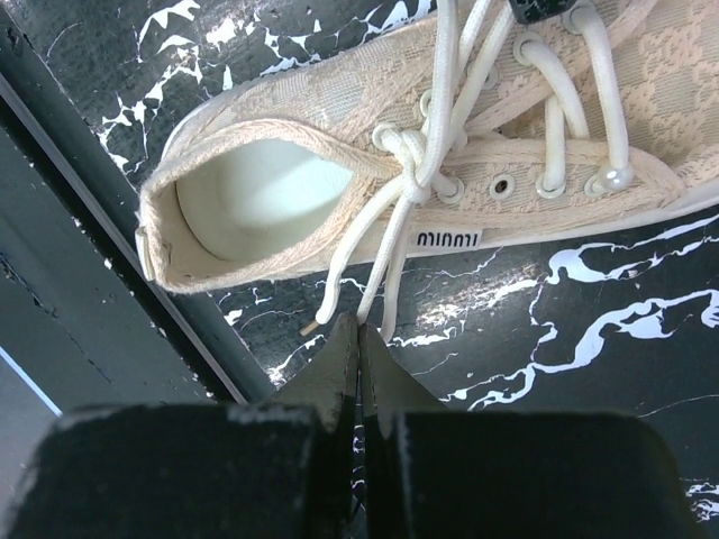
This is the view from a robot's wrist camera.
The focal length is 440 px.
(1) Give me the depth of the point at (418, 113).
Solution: about 12.2 cm
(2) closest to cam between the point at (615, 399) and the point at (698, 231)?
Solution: the point at (698, 231)
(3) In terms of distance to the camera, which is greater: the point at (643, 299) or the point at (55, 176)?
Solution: the point at (55, 176)
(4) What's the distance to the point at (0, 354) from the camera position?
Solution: about 29.5 cm
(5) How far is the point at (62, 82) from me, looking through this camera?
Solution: about 21.1 cm
